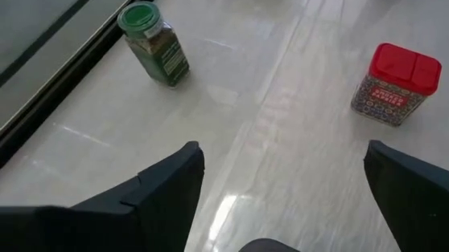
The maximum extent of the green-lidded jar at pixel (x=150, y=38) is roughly 10.8 cm.
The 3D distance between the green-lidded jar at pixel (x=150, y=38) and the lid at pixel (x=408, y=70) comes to 27.8 cm.
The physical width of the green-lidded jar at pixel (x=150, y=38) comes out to 5.7 cm.
